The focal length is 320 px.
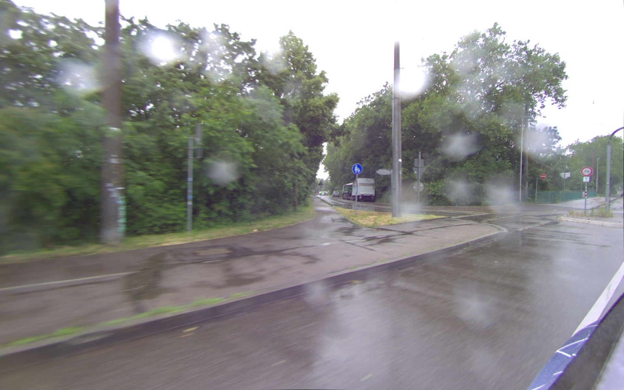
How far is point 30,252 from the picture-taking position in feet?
22.6

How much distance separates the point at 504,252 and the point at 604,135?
9993 centimetres

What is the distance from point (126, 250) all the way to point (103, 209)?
54.5 inches

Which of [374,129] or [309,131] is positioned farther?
[374,129]

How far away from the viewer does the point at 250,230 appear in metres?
10.6

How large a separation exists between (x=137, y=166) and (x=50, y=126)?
2.41 meters

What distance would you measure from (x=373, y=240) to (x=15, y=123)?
27.6ft

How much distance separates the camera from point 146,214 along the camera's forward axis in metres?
9.40

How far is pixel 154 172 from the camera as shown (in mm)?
10010

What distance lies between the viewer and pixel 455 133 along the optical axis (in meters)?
37.9

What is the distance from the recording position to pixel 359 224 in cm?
1375

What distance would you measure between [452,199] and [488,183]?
11.5ft

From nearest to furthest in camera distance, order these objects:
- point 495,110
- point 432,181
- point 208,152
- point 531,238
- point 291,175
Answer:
point 531,238 → point 208,152 → point 291,175 → point 495,110 → point 432,181

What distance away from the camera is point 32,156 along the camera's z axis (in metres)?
6.52

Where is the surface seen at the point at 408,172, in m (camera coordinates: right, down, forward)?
(12.07, -2.22, 38.82)

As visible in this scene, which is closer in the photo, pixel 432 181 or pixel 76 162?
pixel 76 162

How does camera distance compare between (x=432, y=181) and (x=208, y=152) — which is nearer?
(x=208, y=152)

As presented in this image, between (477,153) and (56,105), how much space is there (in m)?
35.0

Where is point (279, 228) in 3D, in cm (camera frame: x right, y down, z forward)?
(-101, 128, 1139)

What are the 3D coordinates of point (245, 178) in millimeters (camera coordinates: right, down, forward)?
(-2412, -464, 12543)

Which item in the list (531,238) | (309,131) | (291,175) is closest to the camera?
(531,238)

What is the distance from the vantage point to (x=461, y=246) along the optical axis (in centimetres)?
853

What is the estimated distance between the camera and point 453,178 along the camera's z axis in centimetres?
3327
